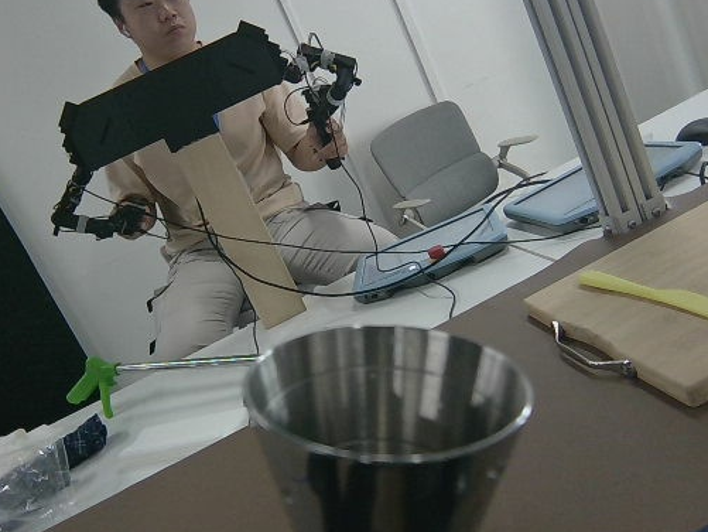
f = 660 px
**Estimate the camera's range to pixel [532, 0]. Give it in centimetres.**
67.4 cm.

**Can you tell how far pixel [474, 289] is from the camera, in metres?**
1.072 m.

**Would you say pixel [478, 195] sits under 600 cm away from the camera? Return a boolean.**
True

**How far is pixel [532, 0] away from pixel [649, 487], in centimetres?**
48.6 cm.

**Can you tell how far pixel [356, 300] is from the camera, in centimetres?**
122.5 cm.

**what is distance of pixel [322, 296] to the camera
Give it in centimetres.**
136.2 cm.

